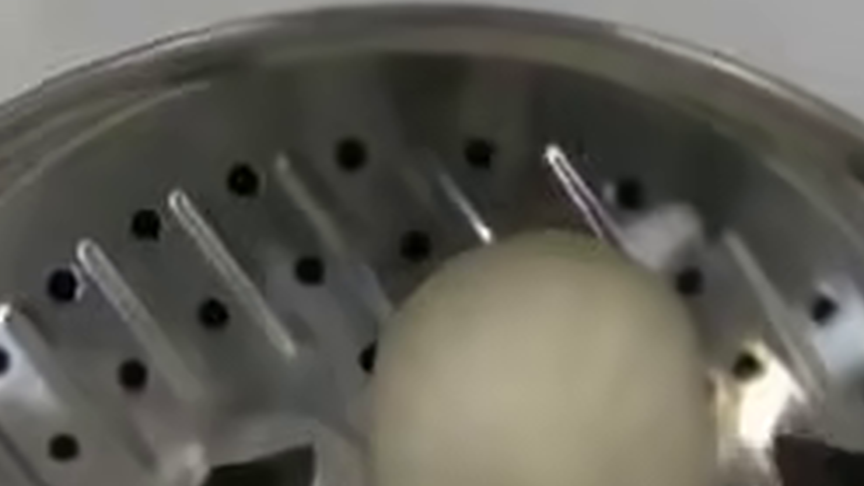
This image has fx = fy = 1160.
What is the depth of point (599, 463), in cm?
22.2
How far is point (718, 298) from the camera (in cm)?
26.8
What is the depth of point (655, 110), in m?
0.26
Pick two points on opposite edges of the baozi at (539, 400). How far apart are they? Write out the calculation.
Physical size ≈ 7.3 cm
Opposite edges: (369, 400), (718, 400)
Size in pixels = 718 − 369 = 349 px
